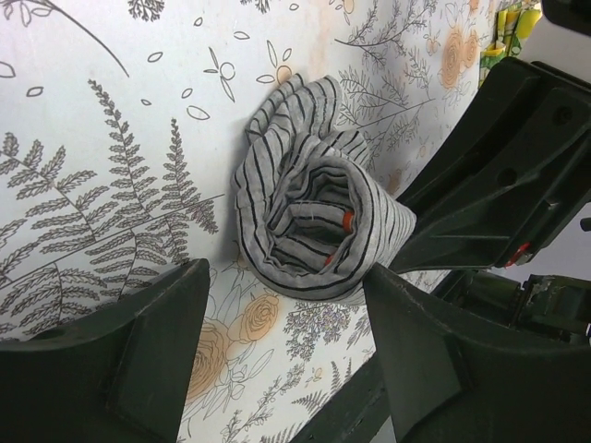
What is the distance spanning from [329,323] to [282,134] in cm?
14.4

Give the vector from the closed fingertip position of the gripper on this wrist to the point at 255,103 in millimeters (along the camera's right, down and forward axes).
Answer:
(-12, -69, 2)

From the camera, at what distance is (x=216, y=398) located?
0.591 ft

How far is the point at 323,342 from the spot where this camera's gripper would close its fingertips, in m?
0.119

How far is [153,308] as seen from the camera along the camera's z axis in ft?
0.303

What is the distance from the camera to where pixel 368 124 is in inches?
8.67

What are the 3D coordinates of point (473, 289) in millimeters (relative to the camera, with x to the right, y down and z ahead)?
(241, 84, 468)

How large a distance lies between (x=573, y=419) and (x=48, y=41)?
0.437 ft

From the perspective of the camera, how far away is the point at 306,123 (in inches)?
6.45

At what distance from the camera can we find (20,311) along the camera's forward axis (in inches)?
4.18

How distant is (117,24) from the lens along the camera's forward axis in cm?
10.6

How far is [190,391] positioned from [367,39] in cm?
20.2

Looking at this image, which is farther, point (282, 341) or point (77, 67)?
point (282, 341)

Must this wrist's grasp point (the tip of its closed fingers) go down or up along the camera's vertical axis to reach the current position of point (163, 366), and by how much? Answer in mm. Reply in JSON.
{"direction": "down", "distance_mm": 21}

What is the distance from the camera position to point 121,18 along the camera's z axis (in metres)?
0.106

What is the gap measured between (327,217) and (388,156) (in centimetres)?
12.9

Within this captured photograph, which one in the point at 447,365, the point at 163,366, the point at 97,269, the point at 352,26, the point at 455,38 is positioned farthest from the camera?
the point at 455,38

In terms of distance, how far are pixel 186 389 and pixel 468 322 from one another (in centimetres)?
9.0

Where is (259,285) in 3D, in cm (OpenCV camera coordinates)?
(-1.5, 3.1, 18.3)

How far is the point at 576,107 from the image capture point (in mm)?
150

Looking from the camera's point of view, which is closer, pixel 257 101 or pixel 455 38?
pixel 257 101

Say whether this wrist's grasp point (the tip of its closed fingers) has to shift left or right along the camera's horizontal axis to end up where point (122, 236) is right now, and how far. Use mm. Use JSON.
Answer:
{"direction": "left", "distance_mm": 55}

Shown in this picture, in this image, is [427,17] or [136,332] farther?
[427,17]

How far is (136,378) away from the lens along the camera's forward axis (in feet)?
0.263

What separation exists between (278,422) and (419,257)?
5.43 inches

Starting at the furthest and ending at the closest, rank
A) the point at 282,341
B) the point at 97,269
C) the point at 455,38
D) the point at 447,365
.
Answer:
1. the point at 455,38
2. the point at 282,341
3. the point at 97,269
4. the point at 447,365

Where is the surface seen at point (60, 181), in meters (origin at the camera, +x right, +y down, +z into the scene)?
(-0.067, -0.013, 0.105)
